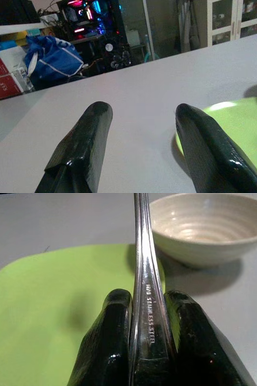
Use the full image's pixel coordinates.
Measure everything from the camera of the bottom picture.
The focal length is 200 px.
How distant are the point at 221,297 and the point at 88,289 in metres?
0.14

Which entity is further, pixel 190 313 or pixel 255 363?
pixel 255 363

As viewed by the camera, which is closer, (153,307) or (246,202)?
(153,307)

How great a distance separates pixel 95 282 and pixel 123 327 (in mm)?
176

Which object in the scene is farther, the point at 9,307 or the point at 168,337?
the point at 9,307

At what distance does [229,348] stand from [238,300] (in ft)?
0.50

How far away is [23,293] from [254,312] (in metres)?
0.25

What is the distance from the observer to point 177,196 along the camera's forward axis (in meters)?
0.28

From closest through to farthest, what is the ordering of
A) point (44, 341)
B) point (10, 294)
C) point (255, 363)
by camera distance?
point (255, 363) → point (44, 341) → point (10, 294)

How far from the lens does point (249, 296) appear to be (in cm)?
19.4

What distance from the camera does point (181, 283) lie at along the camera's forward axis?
220 millimetres

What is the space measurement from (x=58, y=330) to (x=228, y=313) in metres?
0.16

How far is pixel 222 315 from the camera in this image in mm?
182

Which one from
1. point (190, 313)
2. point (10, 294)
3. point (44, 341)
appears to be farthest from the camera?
point (10, 294)

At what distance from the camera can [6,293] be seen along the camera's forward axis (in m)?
0.24

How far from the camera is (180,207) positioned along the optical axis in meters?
0.28

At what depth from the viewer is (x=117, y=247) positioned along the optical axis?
0.920 ft

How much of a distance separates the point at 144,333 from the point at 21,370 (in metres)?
0.13

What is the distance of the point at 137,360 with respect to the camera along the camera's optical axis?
0.07 metres

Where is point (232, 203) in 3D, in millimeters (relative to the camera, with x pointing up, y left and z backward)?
(117, -142, -259)

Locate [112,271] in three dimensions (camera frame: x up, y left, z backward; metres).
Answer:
(0.023, 0.020, -0.249)

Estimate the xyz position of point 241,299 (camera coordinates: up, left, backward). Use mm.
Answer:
(-10, -112, -192)

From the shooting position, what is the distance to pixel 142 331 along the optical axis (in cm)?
8.0
